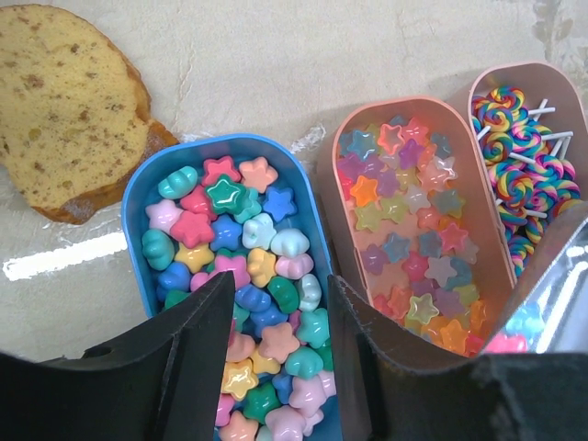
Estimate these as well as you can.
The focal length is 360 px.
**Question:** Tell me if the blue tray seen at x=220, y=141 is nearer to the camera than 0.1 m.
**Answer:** No

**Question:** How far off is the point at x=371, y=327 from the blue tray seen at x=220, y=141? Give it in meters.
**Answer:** 0.142 m

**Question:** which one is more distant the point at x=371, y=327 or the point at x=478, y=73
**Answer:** The point at x=478, y=73

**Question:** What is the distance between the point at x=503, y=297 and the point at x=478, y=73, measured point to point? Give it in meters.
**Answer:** 0.184 m

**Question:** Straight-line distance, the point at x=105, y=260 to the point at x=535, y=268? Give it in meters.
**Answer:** 0.228 m

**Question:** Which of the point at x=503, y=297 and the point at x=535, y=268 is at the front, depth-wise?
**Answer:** The point at x=535, y=268

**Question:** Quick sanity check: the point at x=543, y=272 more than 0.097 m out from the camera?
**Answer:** Yes

